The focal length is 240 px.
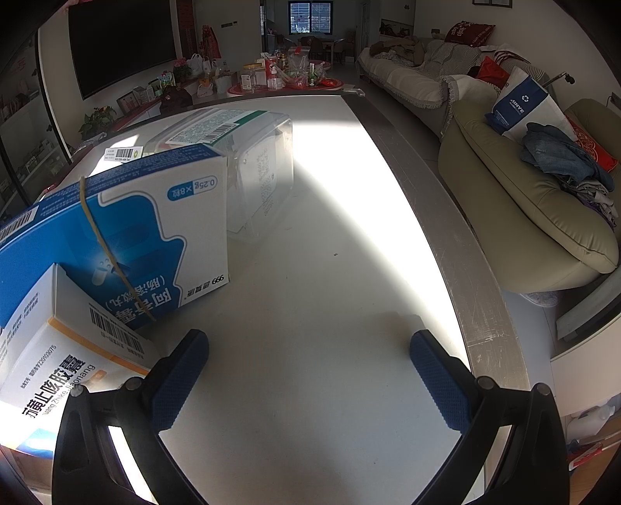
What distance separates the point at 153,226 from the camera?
80 millimetres

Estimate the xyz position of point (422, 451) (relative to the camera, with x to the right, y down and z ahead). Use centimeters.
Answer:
(5.3, 9.0, 7.5)

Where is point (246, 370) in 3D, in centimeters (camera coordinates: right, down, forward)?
(-3.0, 5.3, 10.3)

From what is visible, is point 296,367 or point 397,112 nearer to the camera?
point 296,367

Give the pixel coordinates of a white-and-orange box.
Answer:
(58, 368)

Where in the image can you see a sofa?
(524, 205)

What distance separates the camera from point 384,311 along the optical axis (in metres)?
0.122

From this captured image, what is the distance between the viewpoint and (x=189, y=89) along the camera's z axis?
225.2 cm

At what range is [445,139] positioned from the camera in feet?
3.061

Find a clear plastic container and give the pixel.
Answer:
(255, 170)

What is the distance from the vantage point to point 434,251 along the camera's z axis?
5.78 inches

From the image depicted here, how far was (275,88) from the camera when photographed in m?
1.090

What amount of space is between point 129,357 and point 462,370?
134mm

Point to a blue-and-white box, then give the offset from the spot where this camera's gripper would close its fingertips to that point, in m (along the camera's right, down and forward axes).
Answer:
[117,236], offset (-0.075, -0.046, -0.060)

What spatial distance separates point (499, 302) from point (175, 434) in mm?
207

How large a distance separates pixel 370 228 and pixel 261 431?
0.139 m

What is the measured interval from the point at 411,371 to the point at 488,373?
52 millimetres

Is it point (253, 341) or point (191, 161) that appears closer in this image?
point (191, 161)

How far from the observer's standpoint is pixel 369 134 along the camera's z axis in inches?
10.08

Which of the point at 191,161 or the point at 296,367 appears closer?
the point at 191,161

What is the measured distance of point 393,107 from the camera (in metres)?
1.865
